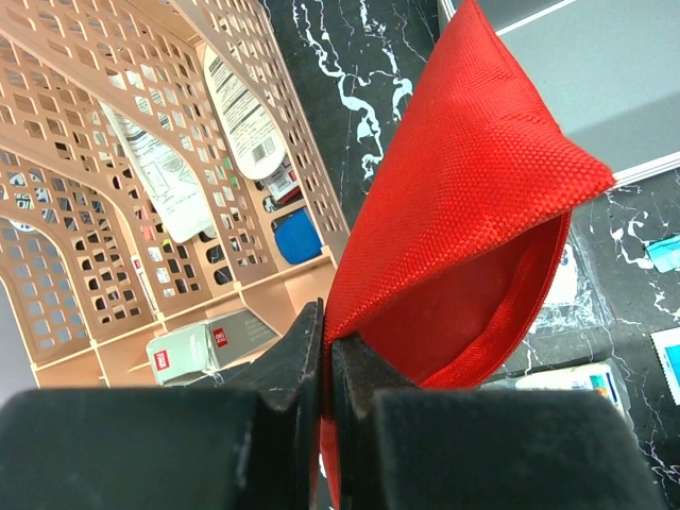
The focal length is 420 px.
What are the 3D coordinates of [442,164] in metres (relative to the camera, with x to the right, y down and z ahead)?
(0.027, -0.023, 0.101)

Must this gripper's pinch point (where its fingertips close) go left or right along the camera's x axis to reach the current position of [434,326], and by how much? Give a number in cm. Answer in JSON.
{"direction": "right", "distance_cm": 3.8}

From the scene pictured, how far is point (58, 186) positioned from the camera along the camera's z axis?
411mm

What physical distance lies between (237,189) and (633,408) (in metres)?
0.392

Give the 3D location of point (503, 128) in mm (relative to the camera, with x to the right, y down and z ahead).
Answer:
(38, -29, 93)

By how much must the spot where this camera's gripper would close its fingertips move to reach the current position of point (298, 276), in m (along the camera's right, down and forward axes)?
(-0.032, 0.000, 0.263)

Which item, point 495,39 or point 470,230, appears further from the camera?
point 495,39

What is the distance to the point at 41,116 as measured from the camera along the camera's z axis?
0.315 metres

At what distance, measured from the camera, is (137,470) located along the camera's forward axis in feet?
0.097

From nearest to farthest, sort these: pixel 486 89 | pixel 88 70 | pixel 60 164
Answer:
pixel 486 89
pixel 88 70
pixel 60 164

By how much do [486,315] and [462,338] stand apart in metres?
0.012

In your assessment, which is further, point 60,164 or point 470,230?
point 60,164

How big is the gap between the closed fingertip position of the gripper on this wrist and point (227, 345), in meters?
0.176

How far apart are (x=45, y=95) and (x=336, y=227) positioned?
0.256 m

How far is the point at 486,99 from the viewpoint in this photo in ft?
0.340

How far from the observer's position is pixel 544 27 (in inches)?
13.26

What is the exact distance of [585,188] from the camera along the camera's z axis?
0.244 feet

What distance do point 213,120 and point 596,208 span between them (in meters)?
0.353

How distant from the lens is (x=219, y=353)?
11.42 inches

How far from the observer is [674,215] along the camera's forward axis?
0.323 metres

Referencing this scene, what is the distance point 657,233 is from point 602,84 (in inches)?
4.96

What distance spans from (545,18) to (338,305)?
35.0 centimetres

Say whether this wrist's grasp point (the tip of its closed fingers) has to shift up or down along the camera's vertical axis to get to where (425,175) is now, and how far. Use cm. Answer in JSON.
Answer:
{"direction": "up", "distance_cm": 4.0}

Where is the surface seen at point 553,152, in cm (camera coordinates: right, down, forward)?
(4.4, -2.1, 8.1)

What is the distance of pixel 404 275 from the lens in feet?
0.313

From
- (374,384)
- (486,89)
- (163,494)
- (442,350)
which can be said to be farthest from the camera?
(442,350)

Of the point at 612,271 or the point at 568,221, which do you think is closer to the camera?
the point at 568,221
